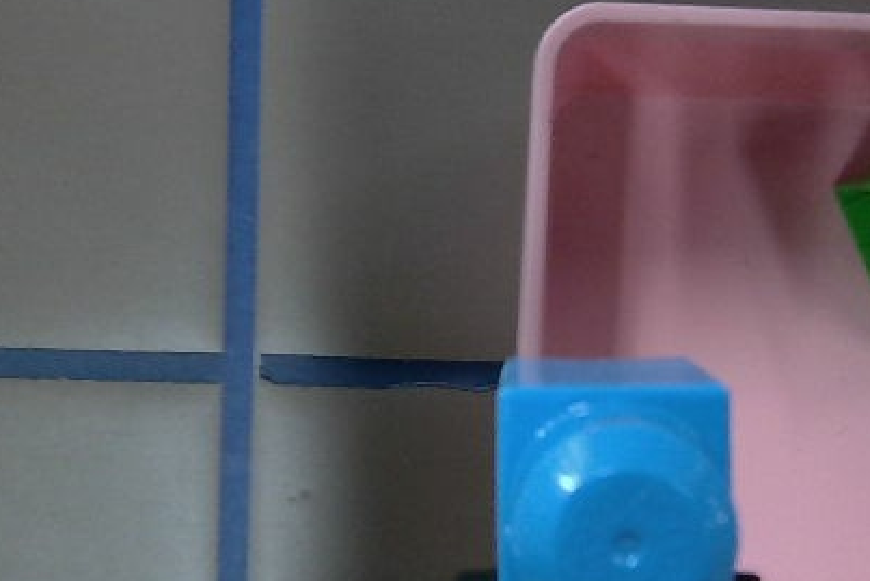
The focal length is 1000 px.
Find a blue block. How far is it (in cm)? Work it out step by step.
Location: (616, 510)
Opposite edges: (499, 569), (732, 569)
Apparent span = 732 − 499 = 233 px
Actual span ≈ 3.2 cm
Distance = focal length × actual span ÷ apparent span = 1000 × 3.2 ÷ 233 = 13.7 cm
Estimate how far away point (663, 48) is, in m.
0.25
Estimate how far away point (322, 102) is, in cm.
31.0
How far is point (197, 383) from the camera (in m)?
0.32
